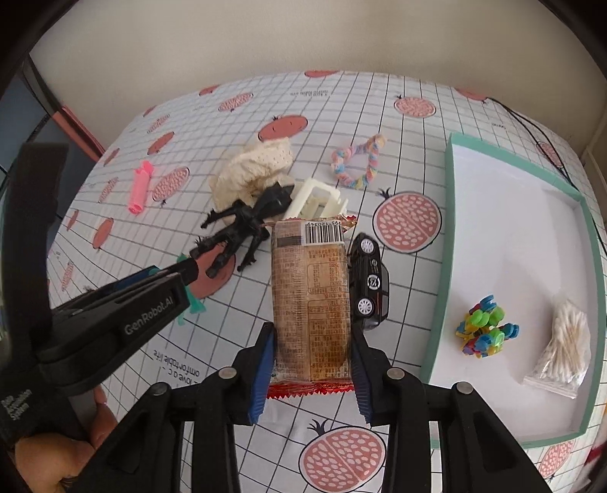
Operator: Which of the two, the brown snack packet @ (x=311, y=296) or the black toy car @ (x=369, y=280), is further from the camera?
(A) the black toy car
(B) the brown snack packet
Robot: A
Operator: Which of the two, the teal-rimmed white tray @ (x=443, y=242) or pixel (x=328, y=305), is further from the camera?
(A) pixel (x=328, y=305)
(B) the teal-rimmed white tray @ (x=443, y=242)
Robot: B
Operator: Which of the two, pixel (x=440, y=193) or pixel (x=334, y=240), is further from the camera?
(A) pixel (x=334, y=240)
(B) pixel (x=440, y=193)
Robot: B
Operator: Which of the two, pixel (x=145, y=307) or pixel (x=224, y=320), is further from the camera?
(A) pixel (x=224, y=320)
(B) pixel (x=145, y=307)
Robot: A
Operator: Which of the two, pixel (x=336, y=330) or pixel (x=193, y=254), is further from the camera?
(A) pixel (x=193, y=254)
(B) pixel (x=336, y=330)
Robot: A
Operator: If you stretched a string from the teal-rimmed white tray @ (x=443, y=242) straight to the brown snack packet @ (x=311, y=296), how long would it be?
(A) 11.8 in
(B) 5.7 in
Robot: B
